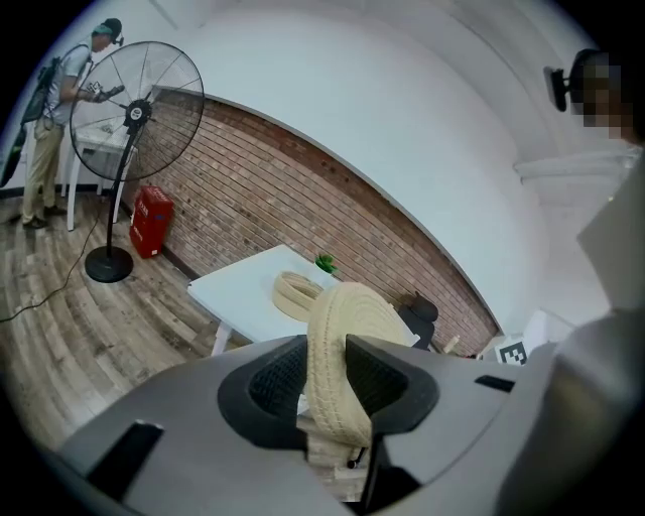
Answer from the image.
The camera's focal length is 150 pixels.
What's the camera's distance to the surface at column 422, row 309?
102.9 cm

Which is nearer to us in this shot, the surface at column 449, row 284 or the surface at column 278, row 180?
the surface at column 278, row 180

How much distance lies between the surface at column 422, row 309 and the surface at column 329, row 225, point to point?
96.4 cm

distance camera the surface at column 400, row 213
103.5 cm

Looking at this photo, what's the depth of the surface at column 329, row 225?
105.4 cm

